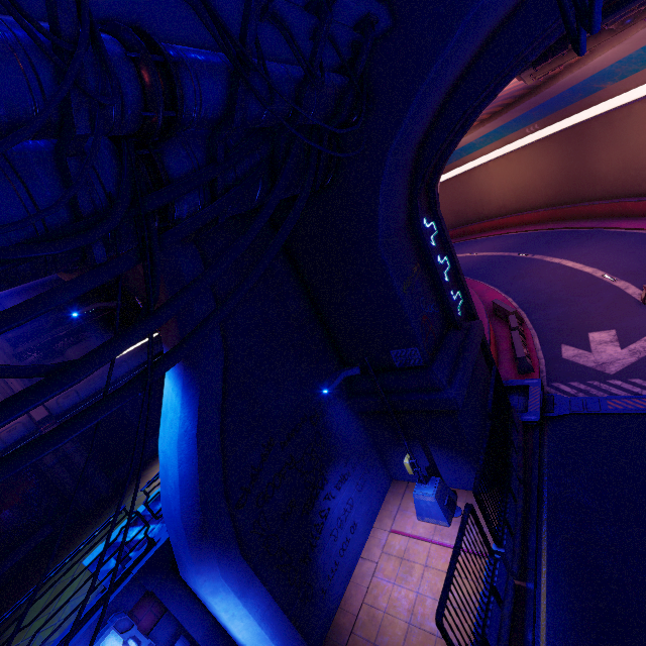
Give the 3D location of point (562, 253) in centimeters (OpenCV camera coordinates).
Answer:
(1789, -516, 2411)

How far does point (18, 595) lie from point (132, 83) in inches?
515

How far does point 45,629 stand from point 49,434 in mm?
8323

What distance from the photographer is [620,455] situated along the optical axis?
947 centimetres

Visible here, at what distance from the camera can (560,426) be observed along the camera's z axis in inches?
442

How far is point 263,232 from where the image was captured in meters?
9.55

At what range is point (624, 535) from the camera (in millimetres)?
7793

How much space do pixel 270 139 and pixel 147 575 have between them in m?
9.55

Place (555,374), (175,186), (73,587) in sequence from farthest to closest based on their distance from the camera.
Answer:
(555,374), (73,587), (175,186)

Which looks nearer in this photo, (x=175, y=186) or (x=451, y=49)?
(x=175, y=186)

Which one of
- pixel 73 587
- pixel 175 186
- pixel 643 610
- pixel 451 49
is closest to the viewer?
pixel 175 186

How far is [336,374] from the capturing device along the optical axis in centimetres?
783

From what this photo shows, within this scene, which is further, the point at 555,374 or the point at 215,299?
the point at 555,374

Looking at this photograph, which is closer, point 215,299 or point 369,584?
point 215,299

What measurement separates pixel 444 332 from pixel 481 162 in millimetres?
34925

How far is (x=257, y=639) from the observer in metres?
6.96

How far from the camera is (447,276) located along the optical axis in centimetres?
1194

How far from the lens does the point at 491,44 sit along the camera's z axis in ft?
24.4

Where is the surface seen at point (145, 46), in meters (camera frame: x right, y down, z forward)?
(-1.83, -2.85, 3.33)

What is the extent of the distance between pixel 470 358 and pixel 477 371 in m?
1.54

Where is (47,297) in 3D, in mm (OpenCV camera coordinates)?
(-2686, -251, 3154)

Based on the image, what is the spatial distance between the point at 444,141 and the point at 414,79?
2.85m

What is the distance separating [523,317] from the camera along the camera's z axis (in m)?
18.7
